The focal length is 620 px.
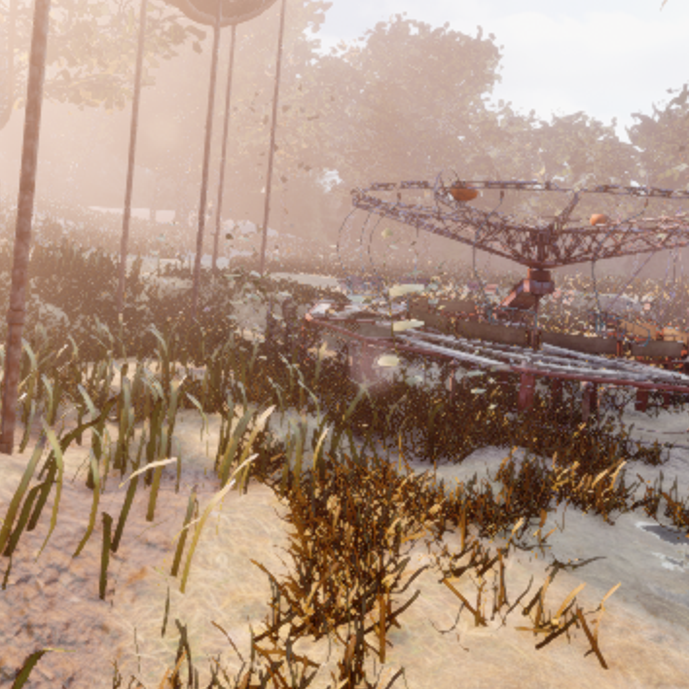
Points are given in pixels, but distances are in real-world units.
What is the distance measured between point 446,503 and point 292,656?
308 centimetres

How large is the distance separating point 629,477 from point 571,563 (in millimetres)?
3252

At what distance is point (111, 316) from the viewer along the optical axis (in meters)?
15.8

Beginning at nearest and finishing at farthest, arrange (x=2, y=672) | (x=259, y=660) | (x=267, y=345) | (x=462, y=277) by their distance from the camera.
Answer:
(x=2, y=672), (x=259, y=660), (x=267, y=345), (x=462, y=277)

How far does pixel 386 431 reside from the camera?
10.1 metres

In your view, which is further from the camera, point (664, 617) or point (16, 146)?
point (16, 146)

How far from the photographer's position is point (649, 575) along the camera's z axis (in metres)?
6.60

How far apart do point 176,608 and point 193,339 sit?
1014 cm

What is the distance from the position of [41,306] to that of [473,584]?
42.0 feet

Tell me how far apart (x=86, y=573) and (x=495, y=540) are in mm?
3868

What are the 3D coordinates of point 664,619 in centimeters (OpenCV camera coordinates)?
(246, 209, 588)

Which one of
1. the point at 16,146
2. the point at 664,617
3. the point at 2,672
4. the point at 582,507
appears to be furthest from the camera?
the point at 16,146

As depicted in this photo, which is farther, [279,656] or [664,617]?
[664,617]

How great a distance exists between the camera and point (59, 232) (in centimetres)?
3389

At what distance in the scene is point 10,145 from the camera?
6107cm

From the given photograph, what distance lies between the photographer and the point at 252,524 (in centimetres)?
650

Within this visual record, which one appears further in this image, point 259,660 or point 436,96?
point 436,96

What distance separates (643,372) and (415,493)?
22.1ft

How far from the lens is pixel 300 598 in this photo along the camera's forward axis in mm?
5252

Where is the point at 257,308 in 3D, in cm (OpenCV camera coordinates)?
(-303, -133, 2105)

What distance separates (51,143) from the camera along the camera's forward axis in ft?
204

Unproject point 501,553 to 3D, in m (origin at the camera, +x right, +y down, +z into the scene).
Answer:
(1.24, 1.67, 5.88)

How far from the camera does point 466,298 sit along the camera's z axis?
30009 mm
